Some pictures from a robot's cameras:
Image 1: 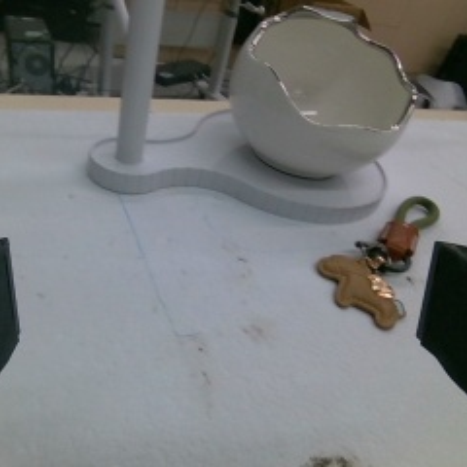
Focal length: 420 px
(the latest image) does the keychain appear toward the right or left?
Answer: Right
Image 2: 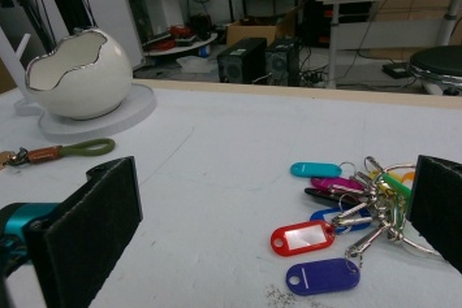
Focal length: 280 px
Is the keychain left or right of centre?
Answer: Left
